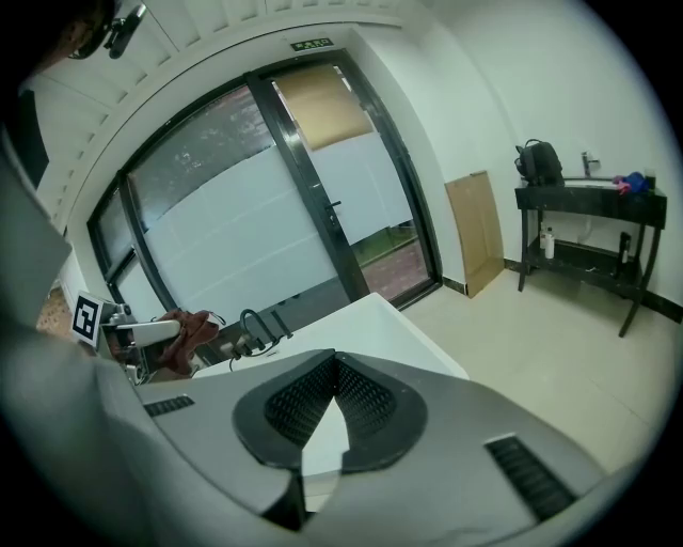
What depth does the camera see the tub at <363, 322> at (inches)? 34.7 in
Please estimate how far the surface at <365, 266> lies from the tub at <363, 322>. (in inches) 22.5 in
If you stretched a string from the surface at <447, 306> straight to the surface at <207, 212>, how long would it be (inches)? 84.3 in
dist the surface at <289, 200> to the surface at <193, 253> (inches)? 36.7 in
Please tell me the depth of the surface at <193, 253> as seen from the camera. (in inches) 42.6 in
Is the surface at <289, 200> less than 30 in out from the lens? no
Based on this photo, what's the distance between the surface at <203, 243> and the surface at <302, 159> (inches)? 40.2 in
